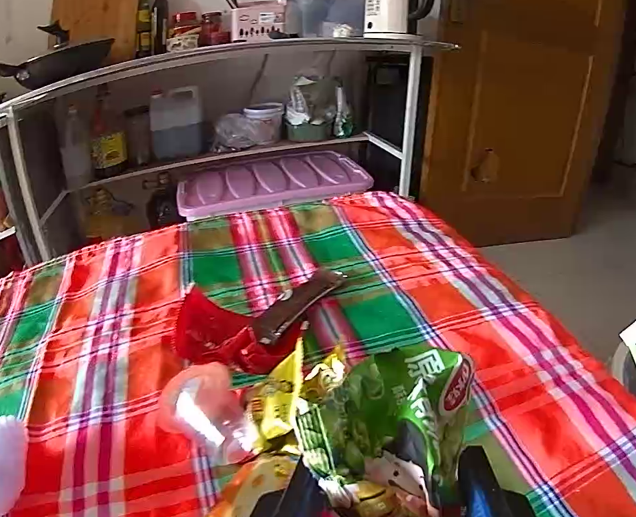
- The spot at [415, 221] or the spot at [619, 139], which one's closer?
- The spot at [415, 221].
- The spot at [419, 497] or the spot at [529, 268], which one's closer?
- The spot at [419, 497].
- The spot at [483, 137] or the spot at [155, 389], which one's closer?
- The spot at [155, 389].
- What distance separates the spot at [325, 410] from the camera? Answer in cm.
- About 9.4 centimetres.
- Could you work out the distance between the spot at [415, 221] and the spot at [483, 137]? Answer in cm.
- About 97.4 centimetres.
